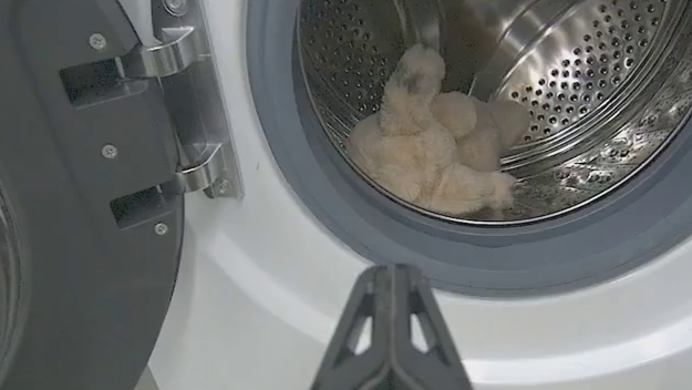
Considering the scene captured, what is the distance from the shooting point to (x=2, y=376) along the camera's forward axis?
31.5cm

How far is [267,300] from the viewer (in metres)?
0.429

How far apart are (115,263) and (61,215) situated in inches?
1.68

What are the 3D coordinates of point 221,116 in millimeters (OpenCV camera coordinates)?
(-81, -49, 369)

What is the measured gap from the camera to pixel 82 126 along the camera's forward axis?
299 mm

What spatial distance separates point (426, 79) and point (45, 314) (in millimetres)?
340

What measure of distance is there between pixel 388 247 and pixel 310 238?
5.9cm

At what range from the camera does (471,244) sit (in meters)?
0.454

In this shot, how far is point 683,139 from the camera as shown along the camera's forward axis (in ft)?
1.258

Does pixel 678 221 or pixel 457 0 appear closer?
pixel 678 221

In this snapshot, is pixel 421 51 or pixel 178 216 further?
pixel 421 51

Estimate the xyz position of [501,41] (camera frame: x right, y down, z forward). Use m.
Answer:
(0.196, -0.196, 0.698)

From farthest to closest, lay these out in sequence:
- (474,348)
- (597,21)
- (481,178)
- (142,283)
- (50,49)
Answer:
(597,21), (481,178), (474,348), (142,283), (50,49)

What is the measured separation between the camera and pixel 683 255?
0.371m

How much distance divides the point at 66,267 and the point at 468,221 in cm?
31.8

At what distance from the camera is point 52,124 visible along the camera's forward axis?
0.953ft

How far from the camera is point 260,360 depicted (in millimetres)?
459
